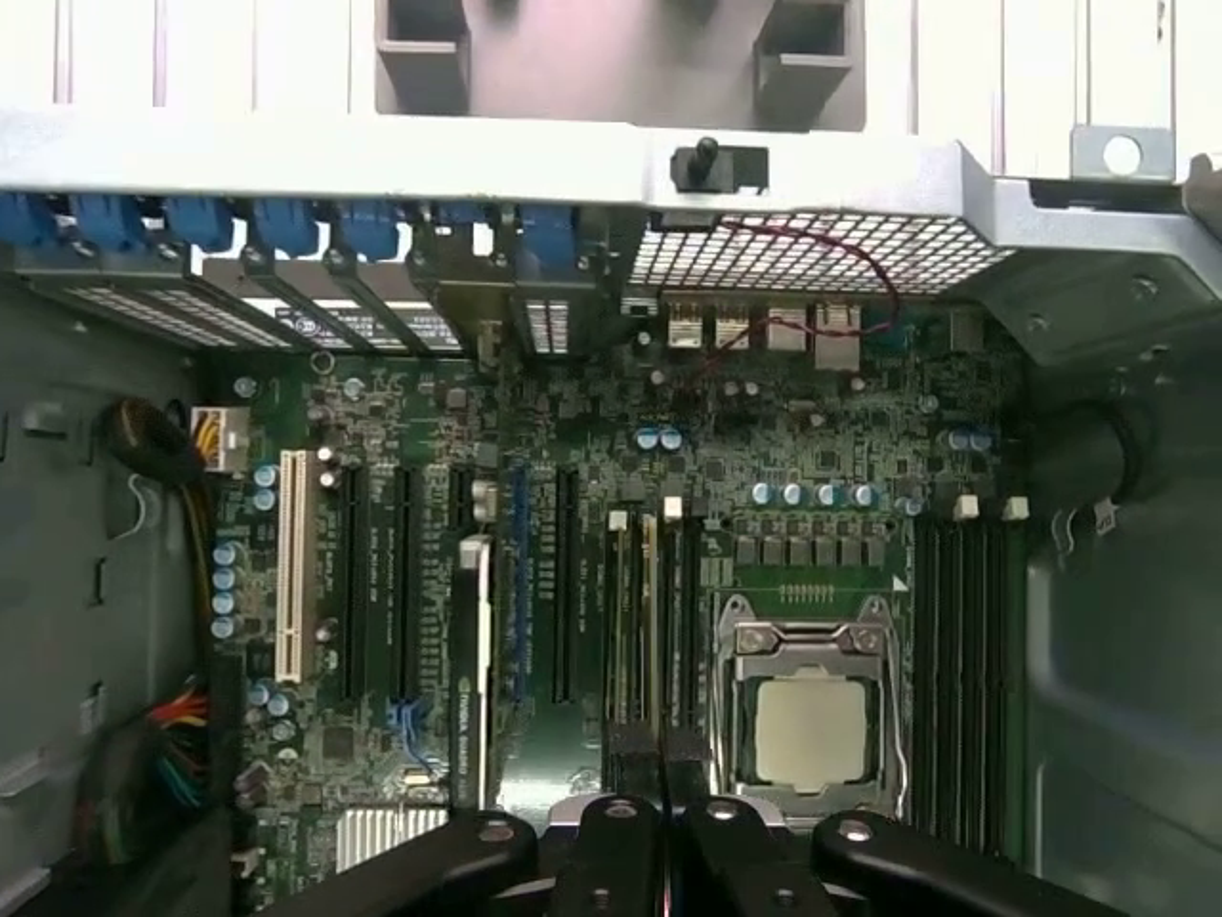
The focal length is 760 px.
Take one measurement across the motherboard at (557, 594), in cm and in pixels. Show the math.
Actual size ≈ 27.4 cm
Edges: (214, 635), (918, 552)
Size in pixels = √((918 − 214)² + (635 − 552)²) = 709 px
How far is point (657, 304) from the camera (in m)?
0.28
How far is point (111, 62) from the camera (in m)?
0.31
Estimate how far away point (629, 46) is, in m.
0.32
